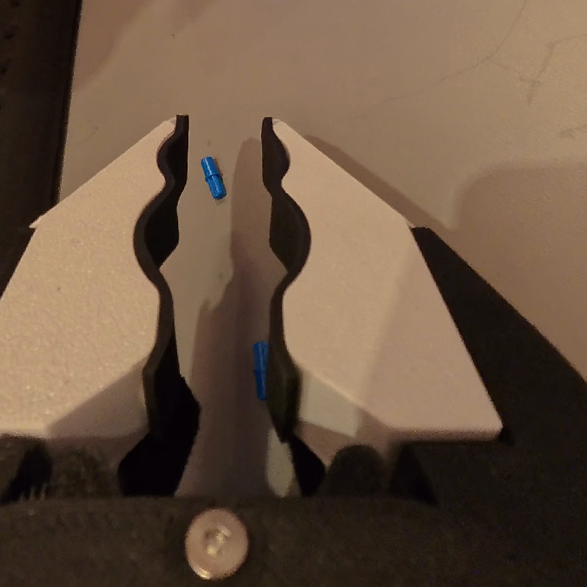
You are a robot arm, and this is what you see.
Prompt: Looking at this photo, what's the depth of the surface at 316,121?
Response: 6.8 inches

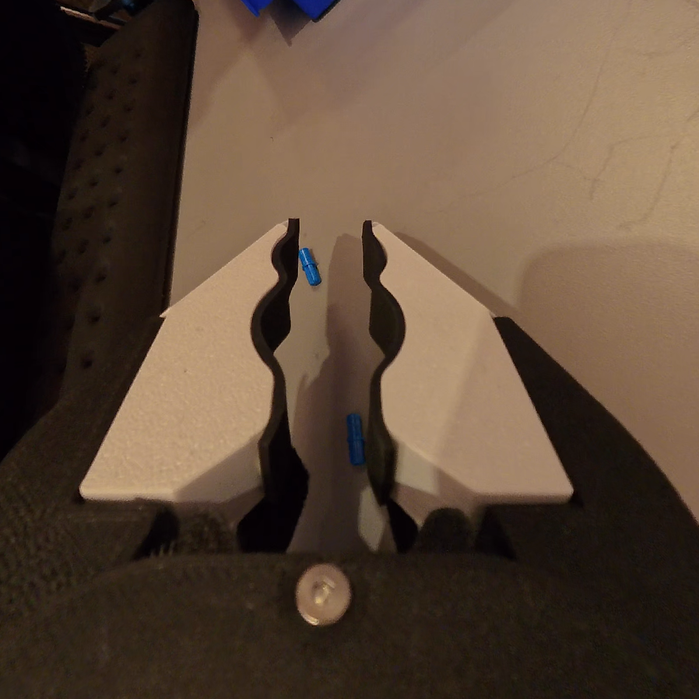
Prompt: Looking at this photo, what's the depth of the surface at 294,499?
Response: 6.9 inches

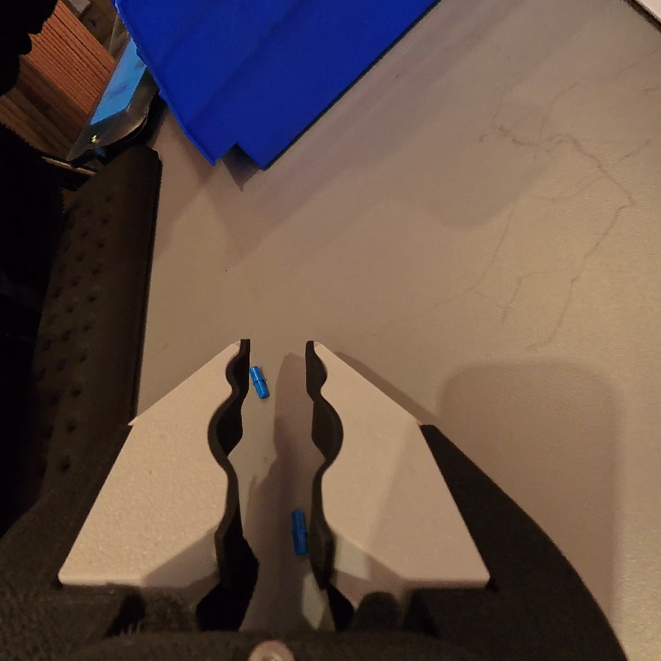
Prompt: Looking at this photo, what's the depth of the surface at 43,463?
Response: 8.2 inches

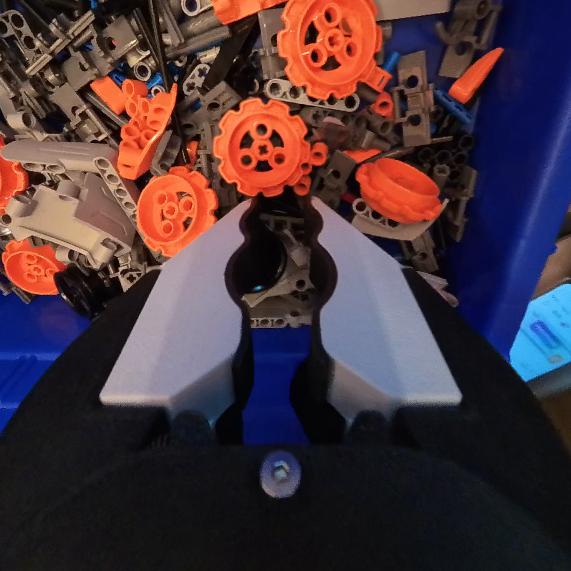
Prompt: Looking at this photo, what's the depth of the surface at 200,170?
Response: 6.1 inches

